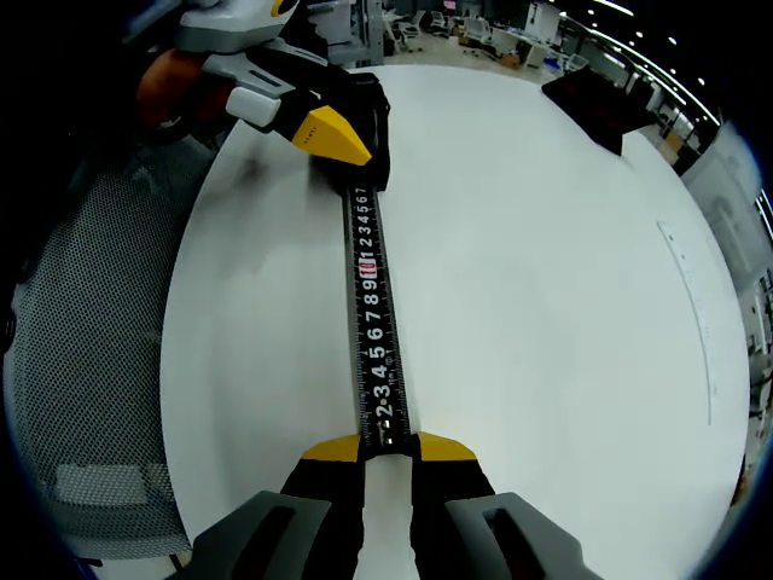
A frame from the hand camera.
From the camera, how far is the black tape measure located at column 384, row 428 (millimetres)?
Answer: Roughly 105 millimetres.
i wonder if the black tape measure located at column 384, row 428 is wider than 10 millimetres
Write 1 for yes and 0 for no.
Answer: 1
